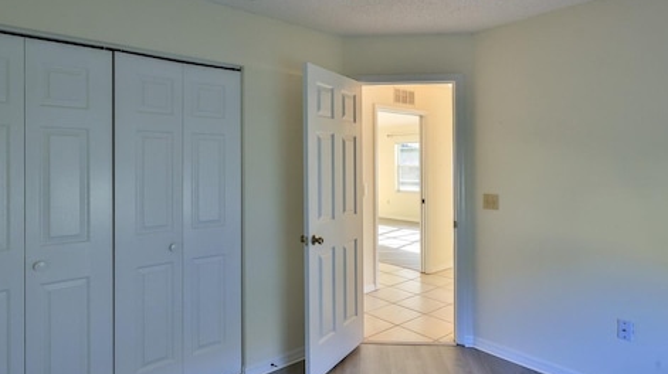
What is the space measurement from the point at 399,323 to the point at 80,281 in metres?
2.51

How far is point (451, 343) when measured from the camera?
130 inches

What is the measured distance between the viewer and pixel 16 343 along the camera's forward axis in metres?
1.99

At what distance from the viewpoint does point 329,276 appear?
9.30 feet

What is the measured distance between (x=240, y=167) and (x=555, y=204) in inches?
81.3

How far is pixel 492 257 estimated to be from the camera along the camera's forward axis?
3.12 metres

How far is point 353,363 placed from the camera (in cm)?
299

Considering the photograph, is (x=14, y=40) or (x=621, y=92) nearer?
(x=14, y=40)

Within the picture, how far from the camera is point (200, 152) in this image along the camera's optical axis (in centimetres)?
254

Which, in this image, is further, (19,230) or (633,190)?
(633,190)

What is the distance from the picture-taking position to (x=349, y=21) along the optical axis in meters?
2.83

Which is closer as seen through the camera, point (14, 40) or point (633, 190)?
point (14, 40)

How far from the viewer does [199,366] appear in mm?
2586

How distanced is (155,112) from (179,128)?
6.2 inches

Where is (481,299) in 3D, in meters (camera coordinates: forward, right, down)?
(3.21, 1.11, 0.85)

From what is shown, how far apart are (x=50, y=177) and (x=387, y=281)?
12.3 feet

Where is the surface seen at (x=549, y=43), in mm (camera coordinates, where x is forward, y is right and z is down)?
(2726, 1418, -948)

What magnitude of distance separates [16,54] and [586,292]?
11.0 ft

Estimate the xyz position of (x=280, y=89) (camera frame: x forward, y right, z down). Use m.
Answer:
(2.85, -0.37, -0.67)

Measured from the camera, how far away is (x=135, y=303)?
2.34 meters

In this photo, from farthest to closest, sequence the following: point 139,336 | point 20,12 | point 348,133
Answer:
point 348,133 → point 139,336 → point 20,12

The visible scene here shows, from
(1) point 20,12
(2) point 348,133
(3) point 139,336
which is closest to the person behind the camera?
(1) point 20,12

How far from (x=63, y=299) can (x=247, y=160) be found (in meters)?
1.23
